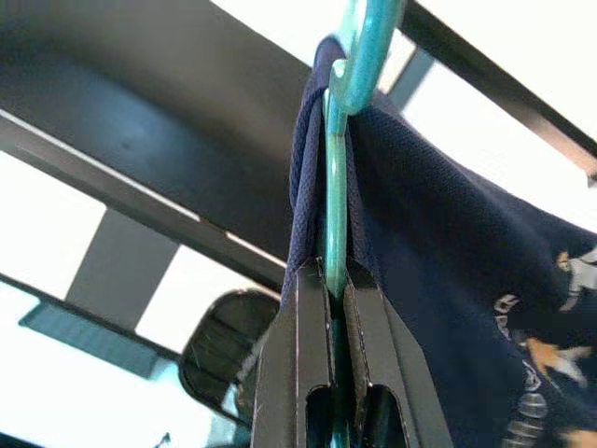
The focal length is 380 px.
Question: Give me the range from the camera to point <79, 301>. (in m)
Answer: It's about 1.105 meters away.

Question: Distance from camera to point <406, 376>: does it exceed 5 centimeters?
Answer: yes

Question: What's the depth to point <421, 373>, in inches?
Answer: About 2.7 inches.

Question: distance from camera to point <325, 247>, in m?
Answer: 0.095 meters or so.

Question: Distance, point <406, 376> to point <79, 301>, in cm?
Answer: I'd say 125.6 centimeters.

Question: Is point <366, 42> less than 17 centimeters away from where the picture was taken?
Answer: yes

